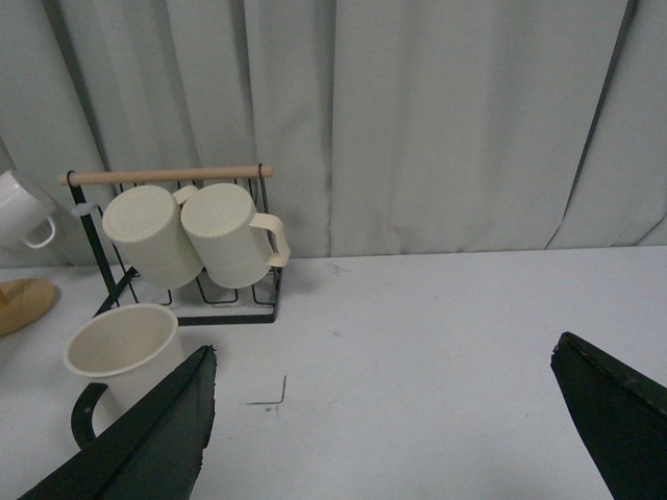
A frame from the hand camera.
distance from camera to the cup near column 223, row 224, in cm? 41.2 centimeters.
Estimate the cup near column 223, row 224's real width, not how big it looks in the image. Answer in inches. 3.2 inches.
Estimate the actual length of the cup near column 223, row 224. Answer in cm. 11.7 centimeters.
